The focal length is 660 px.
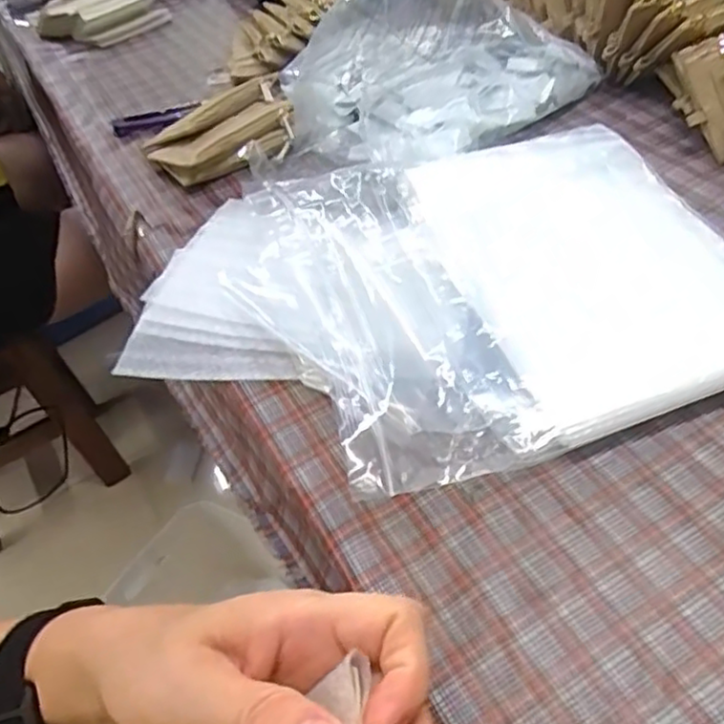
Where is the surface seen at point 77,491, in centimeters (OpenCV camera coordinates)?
(-52.7, 24.1, 125.7)

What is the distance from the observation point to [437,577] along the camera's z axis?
276 mm

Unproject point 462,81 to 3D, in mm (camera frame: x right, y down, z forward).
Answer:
(80, -222, 519)

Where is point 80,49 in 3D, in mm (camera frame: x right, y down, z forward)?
(-300, -335, 721)

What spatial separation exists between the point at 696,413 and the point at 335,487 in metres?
0.176

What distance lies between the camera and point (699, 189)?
43.7 centimetres

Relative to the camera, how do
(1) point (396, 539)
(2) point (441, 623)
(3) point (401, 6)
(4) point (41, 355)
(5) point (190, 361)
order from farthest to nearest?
1. (4) point (41, 355)
2. (3) point (401, 6)
3. (5) point (190, 361)
4. (1) point (396, 539)
5. (2) point (441, 623)

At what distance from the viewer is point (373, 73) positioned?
51.8 cm

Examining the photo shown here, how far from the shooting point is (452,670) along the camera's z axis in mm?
251

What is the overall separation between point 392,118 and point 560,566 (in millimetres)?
367

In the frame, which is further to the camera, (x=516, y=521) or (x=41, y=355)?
(x=41, y=355)

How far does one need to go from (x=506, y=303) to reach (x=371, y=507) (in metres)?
0.129

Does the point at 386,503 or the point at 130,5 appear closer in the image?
the point at 386,503

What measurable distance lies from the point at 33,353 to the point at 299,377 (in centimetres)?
87.2

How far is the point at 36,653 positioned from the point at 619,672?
231mm

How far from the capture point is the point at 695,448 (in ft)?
0.989

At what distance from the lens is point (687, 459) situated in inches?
11.73

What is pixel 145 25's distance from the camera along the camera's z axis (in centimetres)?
75.3

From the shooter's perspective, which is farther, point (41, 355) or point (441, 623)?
point (41, 355)

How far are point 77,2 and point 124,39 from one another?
63 millimetres

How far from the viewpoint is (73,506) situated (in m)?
1.266

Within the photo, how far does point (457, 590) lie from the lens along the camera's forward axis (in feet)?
0.889

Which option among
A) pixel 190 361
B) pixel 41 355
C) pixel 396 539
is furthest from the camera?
pixel 41 355
